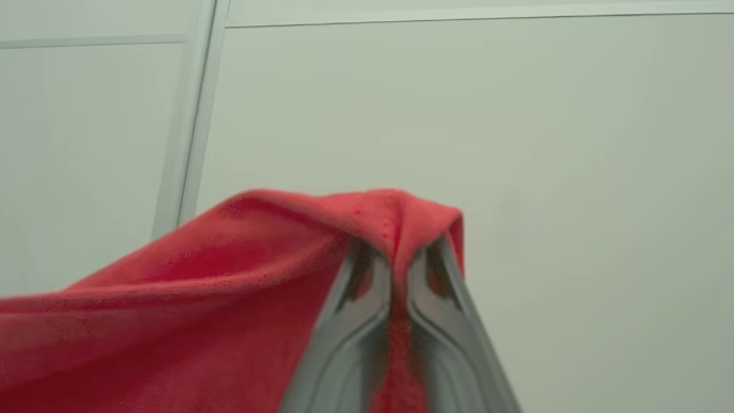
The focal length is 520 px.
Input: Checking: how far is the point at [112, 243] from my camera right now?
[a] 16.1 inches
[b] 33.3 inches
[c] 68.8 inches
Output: b
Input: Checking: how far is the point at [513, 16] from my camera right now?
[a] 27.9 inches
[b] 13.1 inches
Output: a
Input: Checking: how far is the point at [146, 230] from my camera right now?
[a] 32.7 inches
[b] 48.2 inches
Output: a
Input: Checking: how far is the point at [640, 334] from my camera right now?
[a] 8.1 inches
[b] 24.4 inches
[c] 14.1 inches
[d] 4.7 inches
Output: b
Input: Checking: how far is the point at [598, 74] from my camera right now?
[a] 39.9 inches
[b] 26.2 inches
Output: b
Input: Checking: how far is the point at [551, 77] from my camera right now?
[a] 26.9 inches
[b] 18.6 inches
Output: a
